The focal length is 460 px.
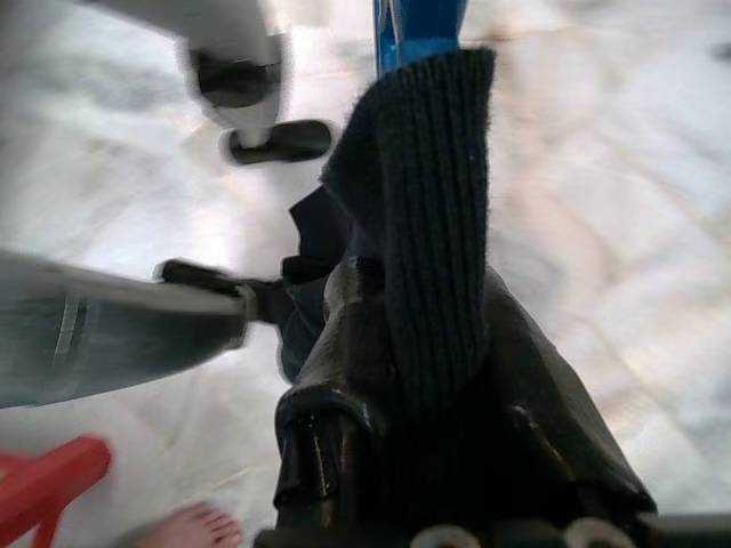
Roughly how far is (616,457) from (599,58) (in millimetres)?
954

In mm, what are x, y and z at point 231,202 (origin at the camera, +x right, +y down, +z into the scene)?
(-224, -109, 782)

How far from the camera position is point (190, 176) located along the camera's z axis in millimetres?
789

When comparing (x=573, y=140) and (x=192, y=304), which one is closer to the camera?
(x=192, y=304)

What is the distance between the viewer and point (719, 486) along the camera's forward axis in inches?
30.46

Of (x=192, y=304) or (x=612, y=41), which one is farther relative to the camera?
(x=612, y=41)

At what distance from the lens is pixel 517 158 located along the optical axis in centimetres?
80.7

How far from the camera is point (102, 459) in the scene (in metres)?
0.753

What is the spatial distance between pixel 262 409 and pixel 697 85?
3.191ft

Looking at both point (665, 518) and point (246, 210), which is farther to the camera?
point (246, 210)

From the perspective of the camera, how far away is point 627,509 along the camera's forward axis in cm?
6.7

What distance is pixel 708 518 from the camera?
66 millimetres

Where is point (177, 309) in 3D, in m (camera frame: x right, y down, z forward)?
(-0.147, 0.034, 0.364)

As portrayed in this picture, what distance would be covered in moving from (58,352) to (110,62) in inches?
29.73

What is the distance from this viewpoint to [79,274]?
0.959ft

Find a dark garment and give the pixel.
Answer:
[430, 252]

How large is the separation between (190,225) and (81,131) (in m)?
0.273

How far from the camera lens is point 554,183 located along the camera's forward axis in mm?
806
